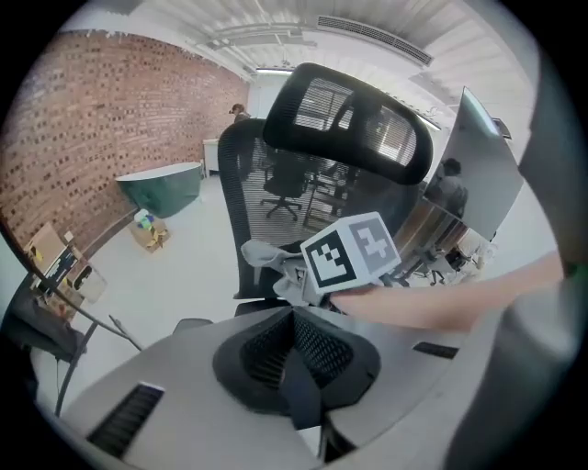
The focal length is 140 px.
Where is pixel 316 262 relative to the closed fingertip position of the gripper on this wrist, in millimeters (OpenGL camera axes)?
(16, 22, -36)

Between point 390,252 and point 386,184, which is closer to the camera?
point 390,252

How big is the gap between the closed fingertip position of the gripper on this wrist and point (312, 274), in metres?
0.044

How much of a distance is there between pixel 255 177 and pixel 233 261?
103.0 centimetres

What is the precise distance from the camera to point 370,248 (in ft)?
0.398

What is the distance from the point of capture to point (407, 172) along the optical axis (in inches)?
9.97

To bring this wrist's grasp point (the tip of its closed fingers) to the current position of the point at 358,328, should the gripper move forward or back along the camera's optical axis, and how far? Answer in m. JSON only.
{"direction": "back", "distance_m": 0.040}

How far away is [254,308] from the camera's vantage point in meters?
0.416

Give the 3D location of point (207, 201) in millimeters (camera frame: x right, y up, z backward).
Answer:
(-1268, 461, -1791)

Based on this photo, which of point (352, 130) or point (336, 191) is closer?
point (352, 130)

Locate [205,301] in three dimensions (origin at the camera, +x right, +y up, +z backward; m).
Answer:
(-0.626, -0.483, -0.816)

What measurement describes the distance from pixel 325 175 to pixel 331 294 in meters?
0.229

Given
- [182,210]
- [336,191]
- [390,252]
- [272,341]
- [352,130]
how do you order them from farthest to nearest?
[182,210] → [336,191] → [352,130] → [390,252] → [272,341]

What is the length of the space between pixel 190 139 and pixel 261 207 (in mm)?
2641

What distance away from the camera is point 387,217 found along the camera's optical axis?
333 millimetres

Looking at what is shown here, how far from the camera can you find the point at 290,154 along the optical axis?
24.5cm

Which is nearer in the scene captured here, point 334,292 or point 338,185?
point 334,292

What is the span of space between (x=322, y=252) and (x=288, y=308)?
6.6cm

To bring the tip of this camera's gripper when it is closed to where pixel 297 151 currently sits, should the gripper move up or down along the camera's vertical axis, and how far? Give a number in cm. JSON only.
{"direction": "up", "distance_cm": 20.9}

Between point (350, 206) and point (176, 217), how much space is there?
1.960m

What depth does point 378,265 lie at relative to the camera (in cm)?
11.7

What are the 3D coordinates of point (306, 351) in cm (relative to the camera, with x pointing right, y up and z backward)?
(0.8, -8.2, -7.9)

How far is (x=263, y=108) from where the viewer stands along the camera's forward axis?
9.081 ft

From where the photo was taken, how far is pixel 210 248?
1.181 metres

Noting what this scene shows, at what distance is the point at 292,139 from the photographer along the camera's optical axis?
0.712 ft

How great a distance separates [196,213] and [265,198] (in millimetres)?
1734

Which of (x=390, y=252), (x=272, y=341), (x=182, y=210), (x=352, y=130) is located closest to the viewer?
(x=272, y=341)
